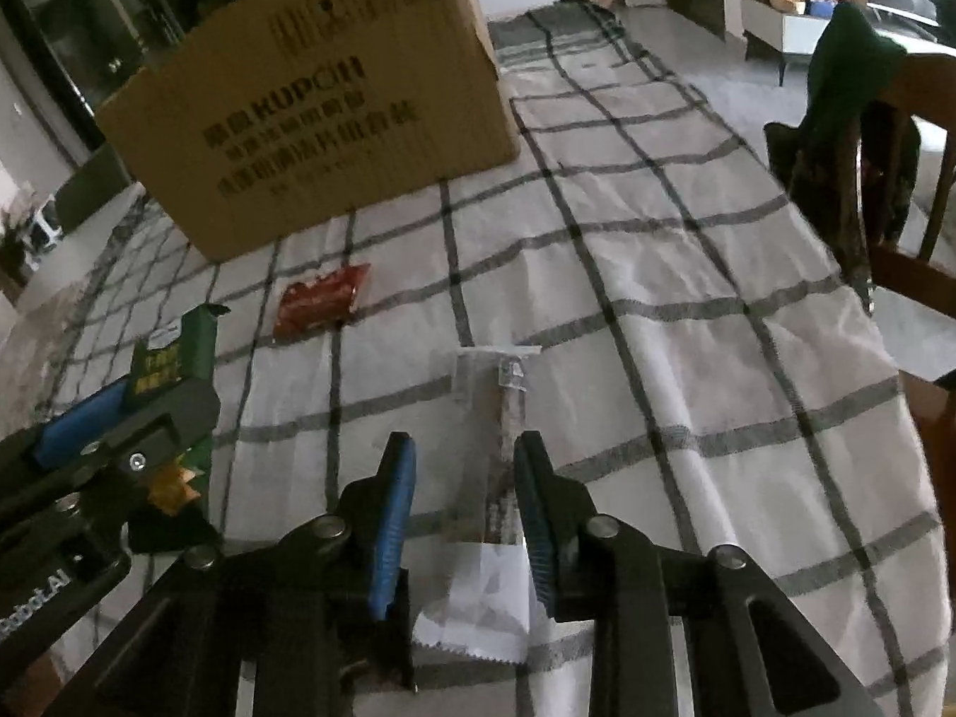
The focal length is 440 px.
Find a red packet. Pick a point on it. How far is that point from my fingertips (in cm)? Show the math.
Where the fingertips would meet: at (468, 446), depth ≈ 12.9 cm
Red packet: at (317, 303), depth ≈ 19.8 cm
Ahead = object depth - fingertip depth = 19.8 - 12.9 = 6.9 cm
Right of the fingertips ≈ -7.0 cm
Down from the fingertips ≈ -4.7 cm
Distance = √(ahead² + right² + down²) = √(6.9² + (-7.0)² + (-4.7)²) = 10.9 cm
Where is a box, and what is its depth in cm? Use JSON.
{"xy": [345, 86], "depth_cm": 19.2}
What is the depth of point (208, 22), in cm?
14.8
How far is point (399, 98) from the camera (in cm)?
20.3
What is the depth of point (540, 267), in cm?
18.8
